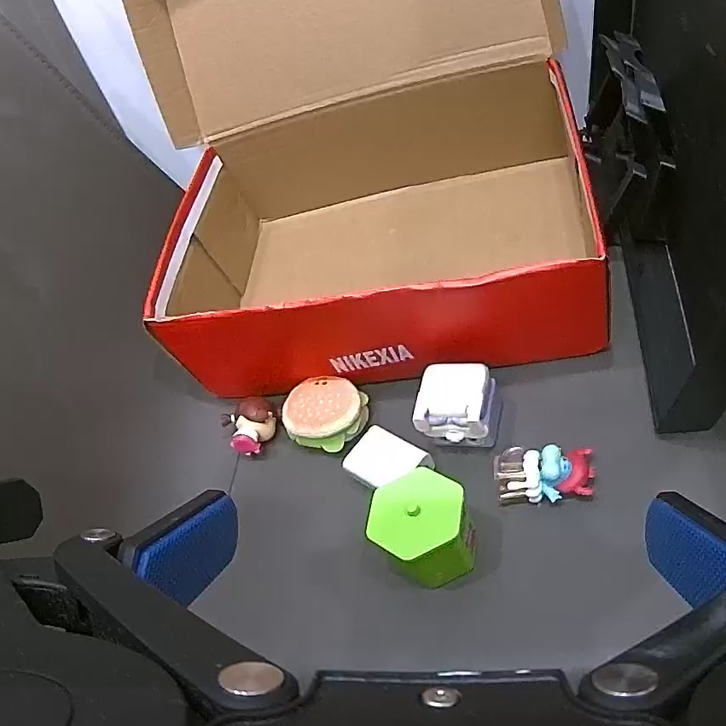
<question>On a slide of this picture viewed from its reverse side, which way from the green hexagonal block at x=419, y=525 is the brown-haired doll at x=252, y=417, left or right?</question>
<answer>Right.</answer>
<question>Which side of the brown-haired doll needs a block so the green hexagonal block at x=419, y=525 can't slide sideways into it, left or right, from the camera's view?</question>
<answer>Right.</answer>
